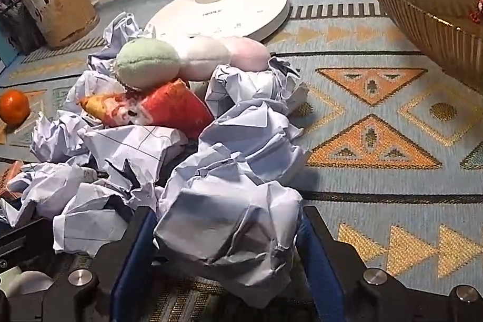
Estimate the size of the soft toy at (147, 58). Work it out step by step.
Real size ~ 3.3 cm
Endpoints: (142, 89), (152, 37)
Apparent size = sqrt((152 - 142)**2 + (89 - 37)**2) = 53 px
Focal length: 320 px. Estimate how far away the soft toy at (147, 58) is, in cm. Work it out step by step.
Depth = focal length * real size / apparent size = 320 * 3.3 / 53 = 19.9 cm
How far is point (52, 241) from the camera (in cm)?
15.5
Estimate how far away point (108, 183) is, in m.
0.15
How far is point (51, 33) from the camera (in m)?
0.42
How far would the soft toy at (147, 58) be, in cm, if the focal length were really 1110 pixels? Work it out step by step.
Depth = focal length * real size / apparent size = 1110 * 3.3 / 53 = 69.1 cm
